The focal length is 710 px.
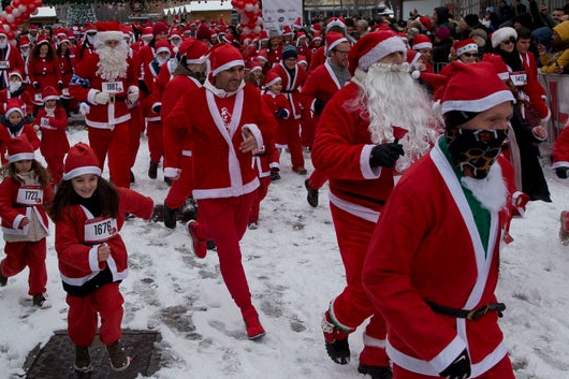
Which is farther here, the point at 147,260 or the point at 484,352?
the point at 147,260

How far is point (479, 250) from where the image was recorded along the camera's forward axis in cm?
275

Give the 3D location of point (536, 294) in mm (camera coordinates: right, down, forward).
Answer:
(2205, 921, 6145)

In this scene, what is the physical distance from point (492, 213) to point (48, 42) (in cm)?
1240

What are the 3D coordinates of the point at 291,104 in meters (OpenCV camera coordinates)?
(0.11, -1.35, 11.39)

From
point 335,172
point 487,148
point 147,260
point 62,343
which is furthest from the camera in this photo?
point 147,260

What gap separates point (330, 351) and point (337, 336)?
0.15m

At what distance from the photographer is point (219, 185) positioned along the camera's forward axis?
5387 mm

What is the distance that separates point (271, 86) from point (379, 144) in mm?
6563

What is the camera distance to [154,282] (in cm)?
657

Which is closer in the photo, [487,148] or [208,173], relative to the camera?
[487,148]

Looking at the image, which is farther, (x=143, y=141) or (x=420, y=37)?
(x=143, y=141)

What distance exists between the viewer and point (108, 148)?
9.08 metres

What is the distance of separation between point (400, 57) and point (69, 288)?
2.61 m

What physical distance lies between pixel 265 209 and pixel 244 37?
1039cm

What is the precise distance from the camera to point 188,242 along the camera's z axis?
787 centimetres

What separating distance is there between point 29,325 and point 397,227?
3.95 metres

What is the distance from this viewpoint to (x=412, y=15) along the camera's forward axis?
19.0 m

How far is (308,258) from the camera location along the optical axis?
7.25m

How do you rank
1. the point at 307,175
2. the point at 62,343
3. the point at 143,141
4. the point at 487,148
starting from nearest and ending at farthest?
the point at 487,148 → the point at 62,343 → the point at 307,175 → the point at 143,141

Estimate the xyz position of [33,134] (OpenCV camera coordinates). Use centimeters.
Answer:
(-278, -61, 806)

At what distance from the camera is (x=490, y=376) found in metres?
2.88

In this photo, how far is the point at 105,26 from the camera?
30.0ft
